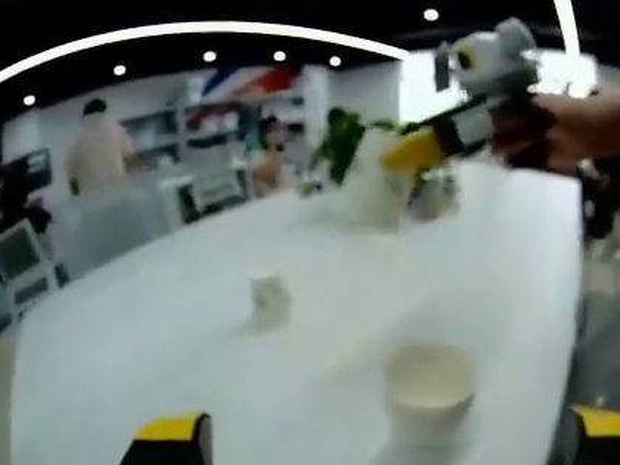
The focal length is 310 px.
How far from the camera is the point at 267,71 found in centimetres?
559.6

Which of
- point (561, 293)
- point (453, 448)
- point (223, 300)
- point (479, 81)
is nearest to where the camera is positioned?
point (453, 448)

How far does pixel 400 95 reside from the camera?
215.94 inches

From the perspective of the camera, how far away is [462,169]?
5.433 feet

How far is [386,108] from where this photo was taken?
5.729 metres

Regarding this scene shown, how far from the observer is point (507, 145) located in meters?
0.254

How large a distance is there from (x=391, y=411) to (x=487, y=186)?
4.156 ft

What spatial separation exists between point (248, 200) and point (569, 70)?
5.222m

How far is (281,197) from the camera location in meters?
1.349

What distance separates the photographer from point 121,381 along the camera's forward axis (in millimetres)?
379

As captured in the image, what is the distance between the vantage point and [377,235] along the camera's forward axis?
762 millimetres

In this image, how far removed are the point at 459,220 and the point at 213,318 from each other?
2.231 feet

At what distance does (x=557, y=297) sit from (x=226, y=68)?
5.986 meters

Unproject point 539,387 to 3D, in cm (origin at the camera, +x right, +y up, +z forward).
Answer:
(25.3, -17.0, 25.1)

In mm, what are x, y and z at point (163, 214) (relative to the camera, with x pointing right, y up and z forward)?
(-567, 85, 1113)

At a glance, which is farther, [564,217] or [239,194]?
[239,194]

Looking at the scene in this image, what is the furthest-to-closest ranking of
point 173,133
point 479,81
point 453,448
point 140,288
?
1. point 173,133
2. point 140,288
3. point 479,81
4. point 453,448

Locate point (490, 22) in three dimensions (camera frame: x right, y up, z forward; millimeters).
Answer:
(2476, 3449, 3513)

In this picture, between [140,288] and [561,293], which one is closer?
[561,293]

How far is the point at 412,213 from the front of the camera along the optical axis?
2.968ft

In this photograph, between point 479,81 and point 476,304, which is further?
point 476,304

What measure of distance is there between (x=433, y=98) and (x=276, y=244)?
542.5 cm

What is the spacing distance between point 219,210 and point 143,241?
1.983m
